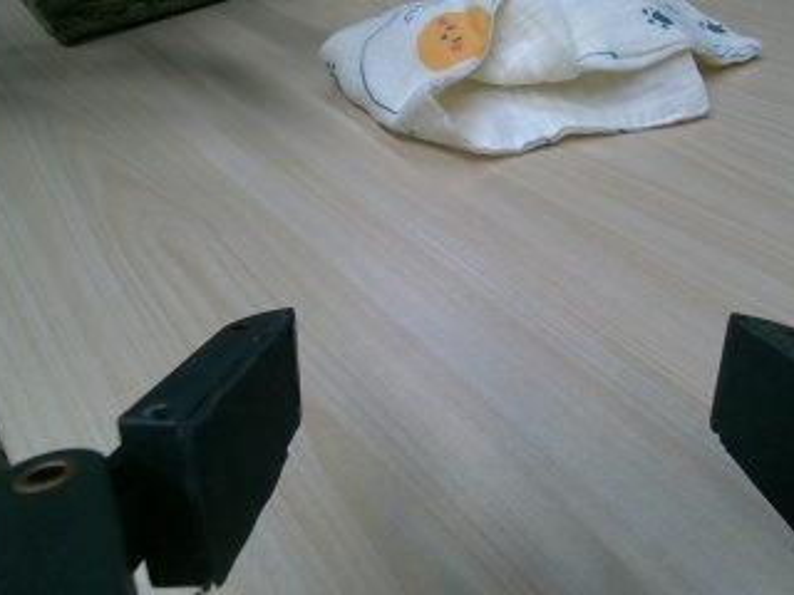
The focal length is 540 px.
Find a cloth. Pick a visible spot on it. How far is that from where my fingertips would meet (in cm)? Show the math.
Where the fingertips would meet: at (495, 328), depth ≈ 11.2 cm
Cloth: at (485, 75), depth ≈ 24.1 cm
Ahead = object depth − fingertip depth = 24.1 − 11.2 = 12.9 cm
Right of the fingertips ≈ 0.5 cm
Down from the fingertips ≈ -10.6 cm
Total distance = √(ahead² + right² + down²) = √(12.9² + 0.5² + (-10.6)²) = 16.7 cm
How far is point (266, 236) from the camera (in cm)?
20.2
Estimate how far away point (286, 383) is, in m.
0.09
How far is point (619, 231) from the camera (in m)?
0.20
